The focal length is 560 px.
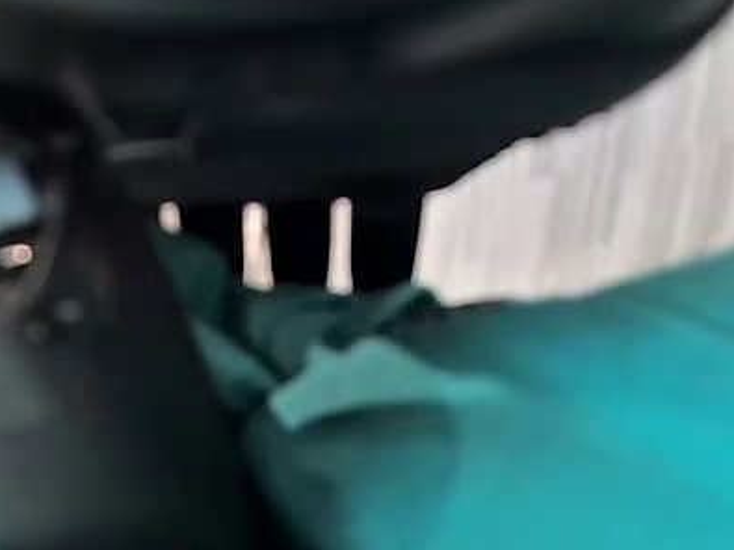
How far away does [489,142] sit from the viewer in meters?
0.07

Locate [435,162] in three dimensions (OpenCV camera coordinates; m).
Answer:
(0.008, -0.014, 0.076)

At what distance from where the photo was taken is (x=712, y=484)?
0.242 feet

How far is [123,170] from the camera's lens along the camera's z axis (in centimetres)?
6.6

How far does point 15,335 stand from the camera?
0.165 feet

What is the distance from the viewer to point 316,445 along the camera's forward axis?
0.07m

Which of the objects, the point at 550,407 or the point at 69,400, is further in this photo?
the point at 550,407

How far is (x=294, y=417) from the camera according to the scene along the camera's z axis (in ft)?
0.22

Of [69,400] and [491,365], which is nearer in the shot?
[69,400]

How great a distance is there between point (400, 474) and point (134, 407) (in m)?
0.03

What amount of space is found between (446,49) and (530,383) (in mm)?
43

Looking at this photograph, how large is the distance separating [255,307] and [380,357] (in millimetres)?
27

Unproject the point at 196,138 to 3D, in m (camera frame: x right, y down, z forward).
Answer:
(-0.020, -0.016, 0.065)

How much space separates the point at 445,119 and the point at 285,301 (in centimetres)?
3.9

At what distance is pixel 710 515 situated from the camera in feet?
0.23

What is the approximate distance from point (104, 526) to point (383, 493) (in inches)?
1.24

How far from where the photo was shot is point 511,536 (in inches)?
2.59

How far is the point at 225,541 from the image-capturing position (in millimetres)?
64

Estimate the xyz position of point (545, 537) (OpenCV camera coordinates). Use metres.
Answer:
(0.021, 0.031, 0.068)

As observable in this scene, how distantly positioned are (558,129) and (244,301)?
0.05 metres
